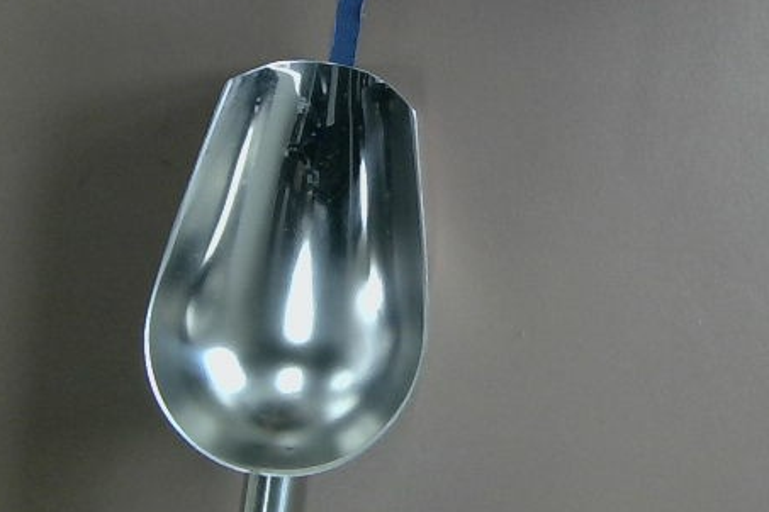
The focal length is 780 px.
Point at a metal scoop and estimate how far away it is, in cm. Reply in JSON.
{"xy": [286, 322], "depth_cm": 28.6}
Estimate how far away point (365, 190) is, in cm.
29.5
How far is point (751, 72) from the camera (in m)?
0.318
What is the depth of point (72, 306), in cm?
31.5
